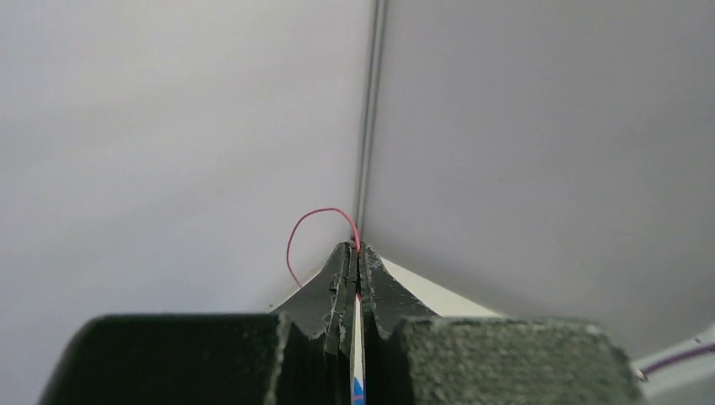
For this image, determine the depth of the point at (x=640, y=215). (Unit: centimeters) Round it. Answer in a sentence.
The depth is 72 cm.
Is the point at (x=368, y=181) more distant from the camera than 190 cm? Yes or no?
no
Assess if the point at (x=272, y=246) is at a larger distance from the camera than the point at (x=443, y=227). Yes or no?
no
What distance is there between the point at (x=637, y=243) and the point at (x=412, y=117) in centimeters? Round it. Tell me briefly.
roughly 56 cm
The point at (x=637, y=243) is how far from the camera in centimeters? Round it. Answer in a sentence.
The depth is 75 cm.
